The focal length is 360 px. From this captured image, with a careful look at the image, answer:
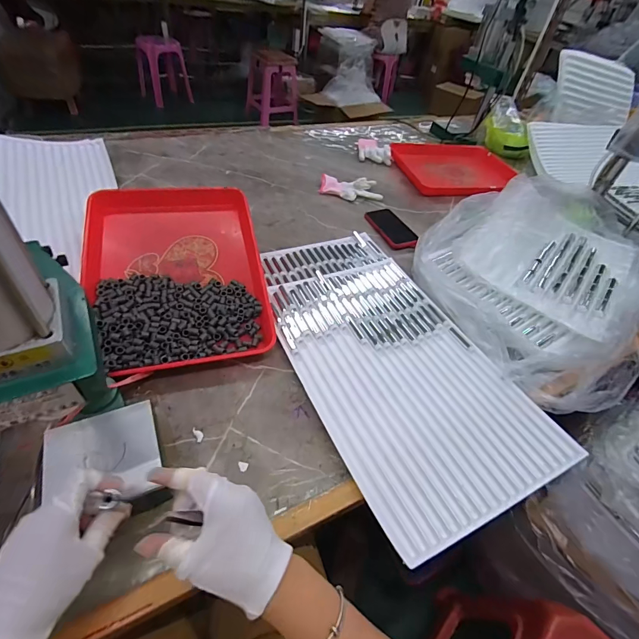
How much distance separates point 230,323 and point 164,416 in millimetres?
181

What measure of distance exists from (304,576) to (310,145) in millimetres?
1286

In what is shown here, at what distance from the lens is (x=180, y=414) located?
531mm

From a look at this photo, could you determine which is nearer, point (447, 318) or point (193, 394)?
point (193, 394)

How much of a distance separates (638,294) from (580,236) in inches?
8.33

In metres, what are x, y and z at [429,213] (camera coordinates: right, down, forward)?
(0.309, -0.299, 1.016)

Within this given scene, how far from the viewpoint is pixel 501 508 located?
1.501 ft

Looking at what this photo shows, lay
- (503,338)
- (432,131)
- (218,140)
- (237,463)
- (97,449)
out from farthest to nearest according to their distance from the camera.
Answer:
(432,131)
(218,140)
(503,338)
(237,463)
(97,449)

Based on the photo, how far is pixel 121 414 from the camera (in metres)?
0.471

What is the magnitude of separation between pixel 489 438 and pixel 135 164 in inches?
43.36

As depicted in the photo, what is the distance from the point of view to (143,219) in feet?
2.378

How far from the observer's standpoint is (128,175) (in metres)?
0.967

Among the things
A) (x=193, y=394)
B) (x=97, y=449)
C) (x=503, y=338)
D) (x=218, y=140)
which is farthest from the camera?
(x=218, y=140)

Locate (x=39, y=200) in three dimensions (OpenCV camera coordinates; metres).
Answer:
(-0.573, -0.244, 0.738)

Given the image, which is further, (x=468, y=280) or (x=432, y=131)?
(x=432, y=131)

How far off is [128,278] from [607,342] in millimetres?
866

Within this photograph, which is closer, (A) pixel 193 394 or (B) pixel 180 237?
(A) pixel 193 394

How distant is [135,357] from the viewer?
1.797 ft

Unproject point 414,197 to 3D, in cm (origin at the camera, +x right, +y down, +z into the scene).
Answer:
(29.4, -37.6, 111.0)

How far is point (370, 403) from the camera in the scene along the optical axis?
22.01 inches

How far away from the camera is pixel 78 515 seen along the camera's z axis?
31.3 cm

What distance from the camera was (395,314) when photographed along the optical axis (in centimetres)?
69.4

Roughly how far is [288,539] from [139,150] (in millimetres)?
1137
